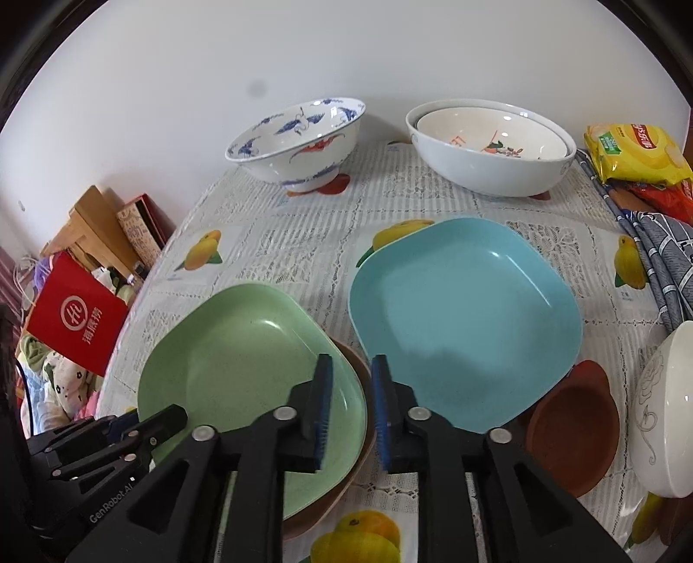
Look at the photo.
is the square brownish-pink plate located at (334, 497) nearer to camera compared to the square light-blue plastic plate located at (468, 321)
yes

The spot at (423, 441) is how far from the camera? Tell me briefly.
Depth: 6.8 centimeters.

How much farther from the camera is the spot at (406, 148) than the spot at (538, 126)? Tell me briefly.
Around 10.8 centimeters, I think.

